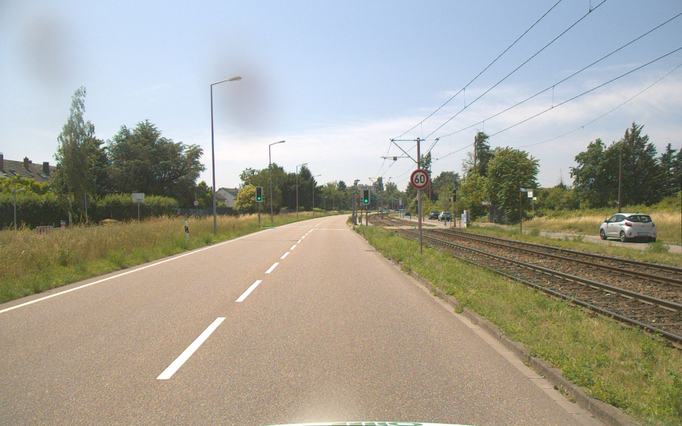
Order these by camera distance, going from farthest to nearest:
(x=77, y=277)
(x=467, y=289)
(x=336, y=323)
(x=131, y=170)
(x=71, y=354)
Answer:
(x=131, y=170) → (x=77, y=277) → (x=467, y=289) → (x=336, y=323) → (x=71, y=354)

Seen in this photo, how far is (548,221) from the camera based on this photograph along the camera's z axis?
4984 cm

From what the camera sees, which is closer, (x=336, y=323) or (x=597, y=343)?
(x=597, y=343)

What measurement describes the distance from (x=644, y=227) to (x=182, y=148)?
61.0 metres

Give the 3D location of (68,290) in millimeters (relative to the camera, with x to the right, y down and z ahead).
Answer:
(-5266, 1468, 10858)

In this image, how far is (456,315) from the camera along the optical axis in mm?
8182

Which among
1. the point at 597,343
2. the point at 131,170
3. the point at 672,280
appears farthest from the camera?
the point at 131,170

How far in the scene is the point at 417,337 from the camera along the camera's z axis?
6803mm

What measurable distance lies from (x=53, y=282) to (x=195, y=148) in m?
65.5

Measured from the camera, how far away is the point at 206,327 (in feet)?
23.9

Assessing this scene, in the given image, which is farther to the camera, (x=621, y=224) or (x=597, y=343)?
(x=621, y=224)

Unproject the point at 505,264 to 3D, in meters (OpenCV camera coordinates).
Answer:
(5.24, 1.72, 18.86)

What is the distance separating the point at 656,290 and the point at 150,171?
64955 mm

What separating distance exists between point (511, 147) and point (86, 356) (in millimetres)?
62088

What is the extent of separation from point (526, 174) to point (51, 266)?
54415 mm

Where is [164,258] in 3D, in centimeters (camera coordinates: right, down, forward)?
(-571, 147, 1801)

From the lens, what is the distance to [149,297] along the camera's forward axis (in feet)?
32.6

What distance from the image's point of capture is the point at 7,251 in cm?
1377

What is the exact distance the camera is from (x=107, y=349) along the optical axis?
6.36 metres

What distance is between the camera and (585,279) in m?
13.9

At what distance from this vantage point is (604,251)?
22437mm

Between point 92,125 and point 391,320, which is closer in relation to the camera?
point 391,320

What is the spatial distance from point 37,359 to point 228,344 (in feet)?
6.28
